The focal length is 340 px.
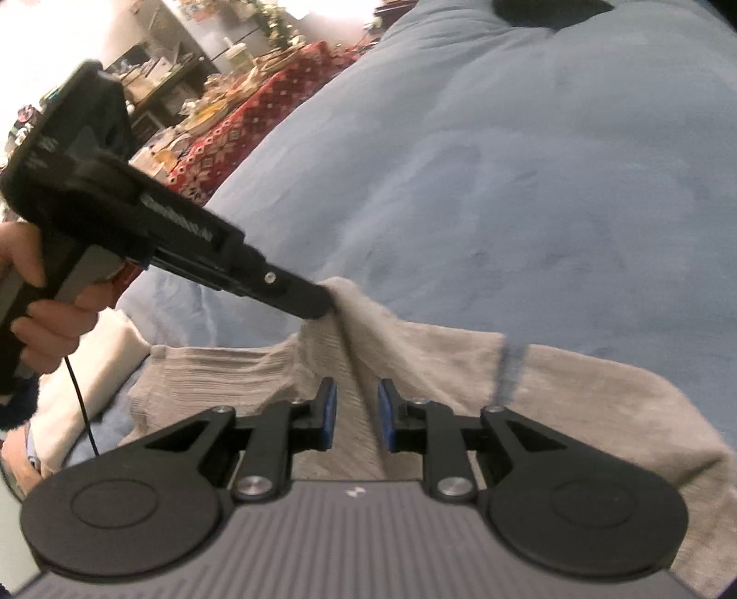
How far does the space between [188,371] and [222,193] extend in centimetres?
31.7

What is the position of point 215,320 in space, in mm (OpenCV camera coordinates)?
(-149, 10, 321)

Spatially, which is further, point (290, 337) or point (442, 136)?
point (442, 136)

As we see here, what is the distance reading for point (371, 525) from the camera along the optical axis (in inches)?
1.86

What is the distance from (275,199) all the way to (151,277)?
0.854 feet

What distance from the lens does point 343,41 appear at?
186.5cm

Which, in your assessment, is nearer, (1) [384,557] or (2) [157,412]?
(1) [384,557]

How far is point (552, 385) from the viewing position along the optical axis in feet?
0.489

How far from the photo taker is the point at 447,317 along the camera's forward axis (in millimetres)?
203

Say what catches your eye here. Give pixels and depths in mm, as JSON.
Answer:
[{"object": "grey ribbed-knit garment", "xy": [530, 383], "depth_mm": 156}, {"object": "blue plush bedspread", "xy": [507, 161], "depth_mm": 246}]

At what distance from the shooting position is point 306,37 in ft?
6.529

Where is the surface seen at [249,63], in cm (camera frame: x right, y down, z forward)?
(-47.7, -103.5, 110.3)

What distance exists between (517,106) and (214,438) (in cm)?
37.7

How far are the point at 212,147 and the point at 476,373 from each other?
3.746 ft

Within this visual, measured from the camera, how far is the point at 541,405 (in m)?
0.147

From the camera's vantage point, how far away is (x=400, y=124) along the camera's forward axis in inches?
13.99

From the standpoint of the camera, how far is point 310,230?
12.14 inches

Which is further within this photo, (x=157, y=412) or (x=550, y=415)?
(x=157, y=412)
